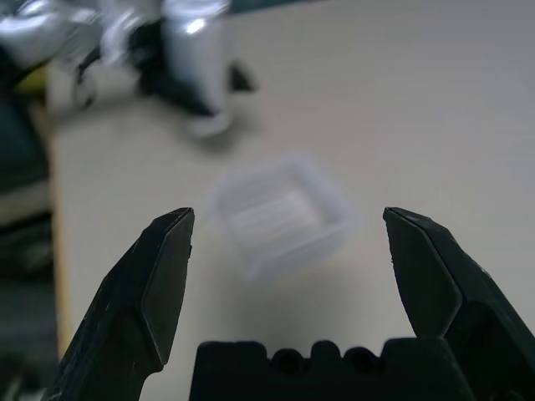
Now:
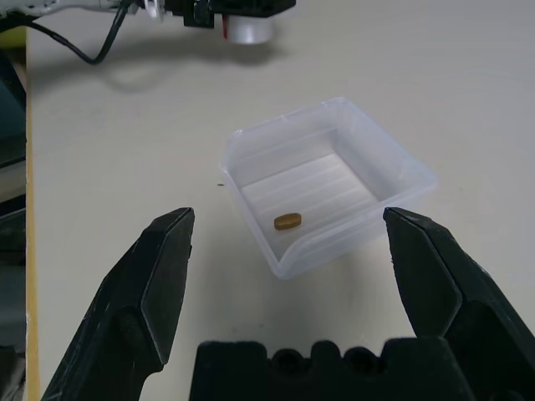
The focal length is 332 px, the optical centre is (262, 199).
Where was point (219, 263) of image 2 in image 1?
[209, 274]
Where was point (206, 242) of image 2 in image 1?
[199, 258]
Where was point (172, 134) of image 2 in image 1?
[173, 172]
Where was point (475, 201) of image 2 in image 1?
hidden
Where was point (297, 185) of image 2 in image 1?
[271, 214]
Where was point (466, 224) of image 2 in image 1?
hidden
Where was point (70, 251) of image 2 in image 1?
[94, 264]
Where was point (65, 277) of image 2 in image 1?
[91, 284]
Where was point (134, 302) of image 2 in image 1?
on the gripper
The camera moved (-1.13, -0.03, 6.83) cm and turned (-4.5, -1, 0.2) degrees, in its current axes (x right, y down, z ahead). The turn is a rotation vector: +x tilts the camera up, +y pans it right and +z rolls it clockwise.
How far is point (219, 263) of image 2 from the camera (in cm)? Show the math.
Same point in image 1: (209, 274)
Lens distortion: small
Corrected for the turn = (209, 274) rotated by (4.5, 1, -0.2) degrees = (216, 247)
Shift in y = 247 − 263 = -16 px
Pixels from centre = 247 − 199 = 48 px
Depth = (focal length × move down − pixels from centre × move ahead) ÷ shift = (332 × (-0.03) − 48 × 6.83) ÷ (-16) = (-9.96 − 327.84) ÷ (-16) = -337.8 ÷ (-16) = 21.1 cm
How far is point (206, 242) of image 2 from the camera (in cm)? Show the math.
Same point in image 1: (199, 258)
Lens distortion: small
Corrected for the turn = (199, 258) rotated by (4.5, 1, -0.2) degrees = (206, 231)
Shift in y = 231 − 242 = -11 px
Pixels from centre = 231 − 199 = 32 px
Depth = (focal length × move down − pixels from centre × move ahead) ÷ shift = (332 × (-0.03) − 32 × 6.83) ÷ (-11) = (-9.96 − 218.56) ÷ (-11) = -228.52 ÷ (-11) = 20.8 cm
